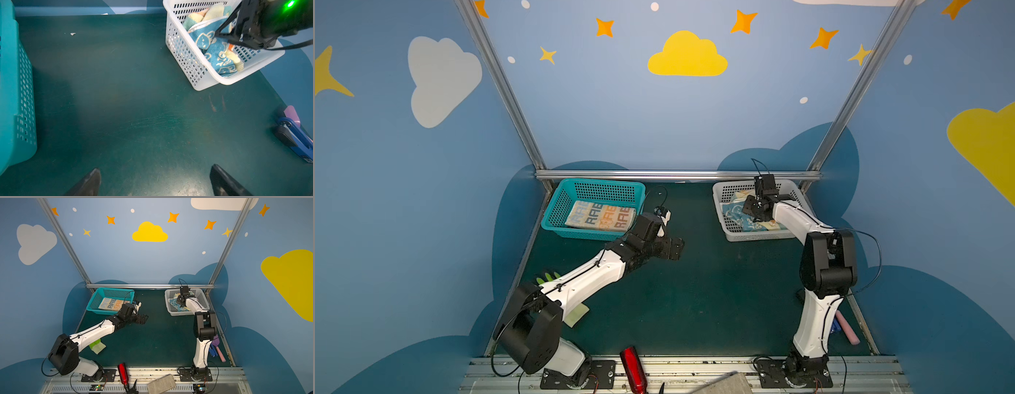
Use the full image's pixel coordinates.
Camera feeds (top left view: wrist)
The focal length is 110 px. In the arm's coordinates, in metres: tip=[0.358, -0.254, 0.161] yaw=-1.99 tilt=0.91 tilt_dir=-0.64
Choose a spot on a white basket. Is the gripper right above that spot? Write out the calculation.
White basket: pixel (203, 81)
Spot straight below the gripper: (134, 162)
Offset right in the picture ≈ 0.153 m
Offset up in the picture ≈ 0.169 m
Picture right, in the arm's axes = (cos(yaw), sin(yaw)) = (cos(-1.99), sin(-1.99)) = (-0.407, -0.913)
Picture up, in the arm's axes = (-sin(yaw), cos(yaw)) = (0.913, -0.407)
Move = offset right × picture right + offset up × picture up = 0.153 × (-0.407, -0.913) + 0.169 × (0.913, -0.407) = (0.092, -0.208) m
Goal = tip + move = (0.358, -0.254) + (0.092, -0.208) = (0.450, -0.462) m
Length of the move = √(0.092² + (-0.208)²) = 0.227 m
Lined up (within 0.02 m)? 0.227 ≥ 0.02, so no
